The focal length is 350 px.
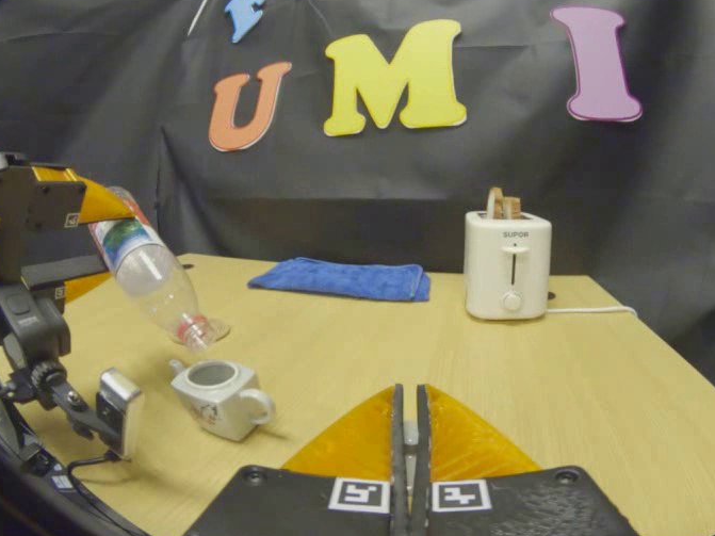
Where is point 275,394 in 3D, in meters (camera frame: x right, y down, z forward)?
(-0.087, 0.146, 0.317)

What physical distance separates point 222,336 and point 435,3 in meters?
0.903

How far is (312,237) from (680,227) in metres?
0.845

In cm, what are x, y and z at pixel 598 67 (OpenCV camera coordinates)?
(43.1, -42.2, 40.1)

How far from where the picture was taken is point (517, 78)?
0.515 m

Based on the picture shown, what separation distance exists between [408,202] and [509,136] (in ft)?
0.881

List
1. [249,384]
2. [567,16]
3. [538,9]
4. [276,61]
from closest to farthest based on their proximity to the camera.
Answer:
[249,384]
[567,16]
[538,9]
[276,61]

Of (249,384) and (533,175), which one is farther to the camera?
(533,175)

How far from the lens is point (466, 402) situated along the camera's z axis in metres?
0.284

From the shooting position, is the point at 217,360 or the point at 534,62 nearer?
the point at 217,360

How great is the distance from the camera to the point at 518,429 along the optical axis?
22.9cm

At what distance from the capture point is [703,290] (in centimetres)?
40.4

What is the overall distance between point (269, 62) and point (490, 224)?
0.899m

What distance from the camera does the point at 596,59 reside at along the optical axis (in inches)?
15.55

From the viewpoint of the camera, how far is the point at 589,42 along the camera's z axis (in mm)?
385

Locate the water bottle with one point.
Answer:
[156,279]

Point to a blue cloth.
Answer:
[340, 279]

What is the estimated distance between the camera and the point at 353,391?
0.324m

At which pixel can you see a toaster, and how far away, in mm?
[506,264], 437 mm

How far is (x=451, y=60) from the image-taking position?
1.900 ft

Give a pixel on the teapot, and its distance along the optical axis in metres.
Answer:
(221, 398), 0.218 metres
